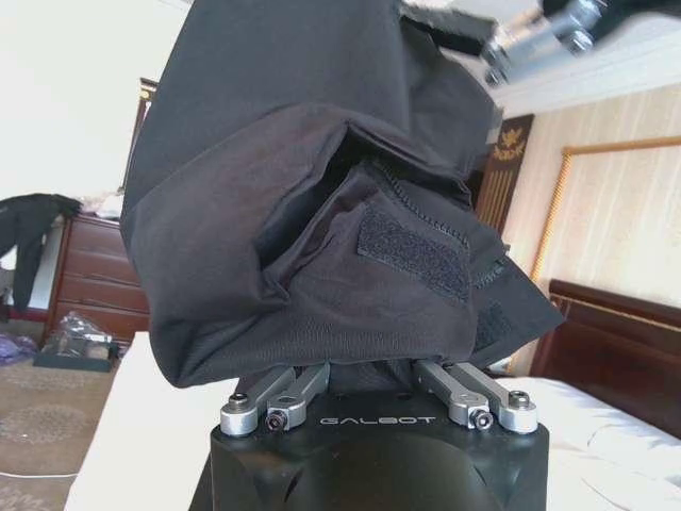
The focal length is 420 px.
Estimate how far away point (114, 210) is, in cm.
270.2
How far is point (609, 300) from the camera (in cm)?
206.0
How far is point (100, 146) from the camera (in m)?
3.009
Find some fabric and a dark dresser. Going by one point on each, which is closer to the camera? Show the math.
Fabric: at (27, 215), depth ≈ 224.5 cm
Dark dresser: at (96, 279), depth ≈ 270.8 cm
Depths: 224.5 < 270.8
Answer: fabric
